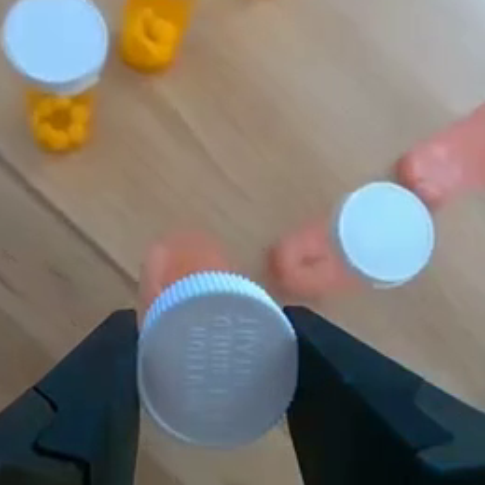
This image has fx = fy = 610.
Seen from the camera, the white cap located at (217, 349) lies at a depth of 91 millimeters.
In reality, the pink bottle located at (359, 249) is 20 millimeters wide.
